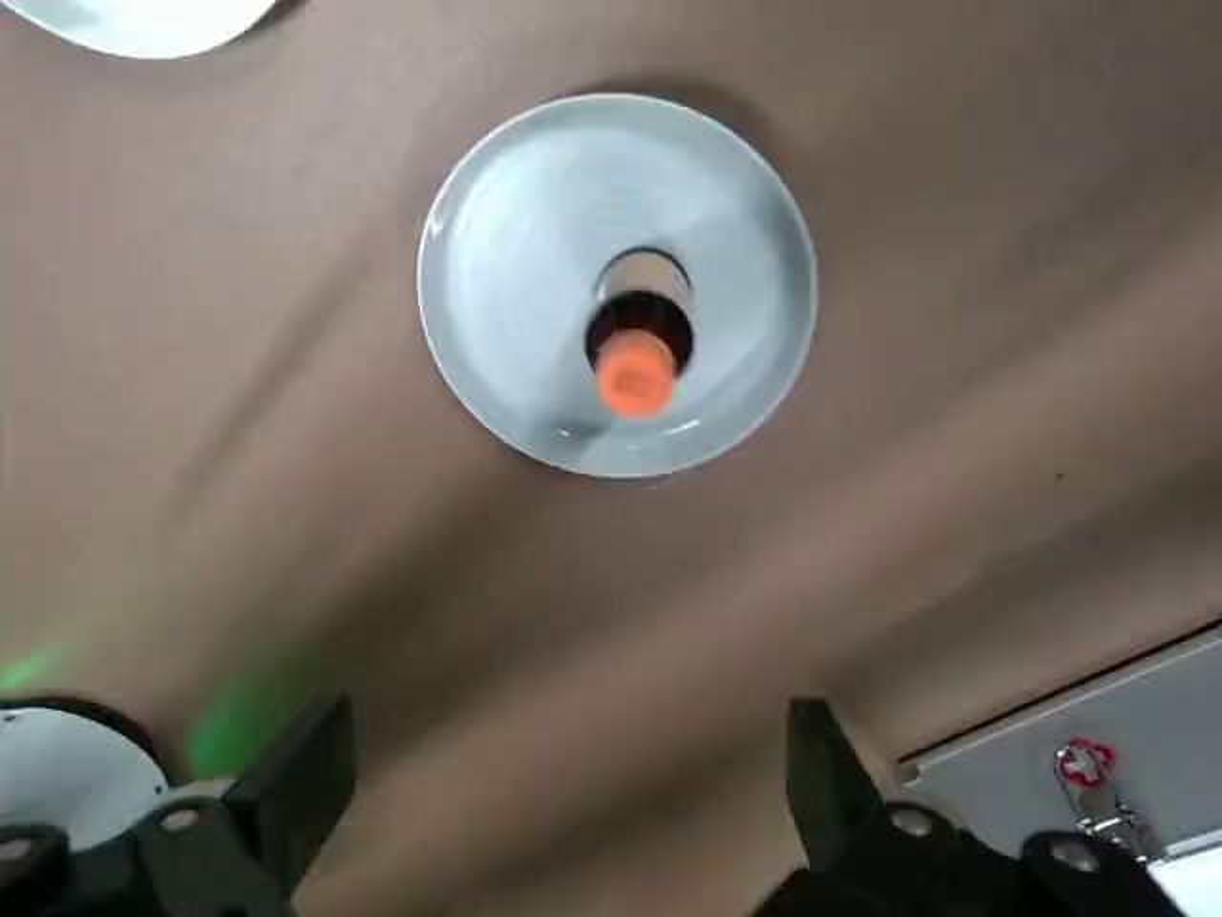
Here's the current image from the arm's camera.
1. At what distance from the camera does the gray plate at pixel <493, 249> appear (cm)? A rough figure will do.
About 34 cm from the camera.
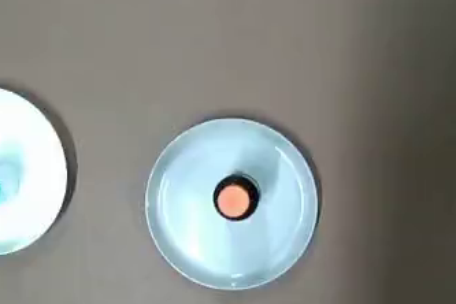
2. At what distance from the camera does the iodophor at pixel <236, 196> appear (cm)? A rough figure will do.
About 49 cm from the camera.
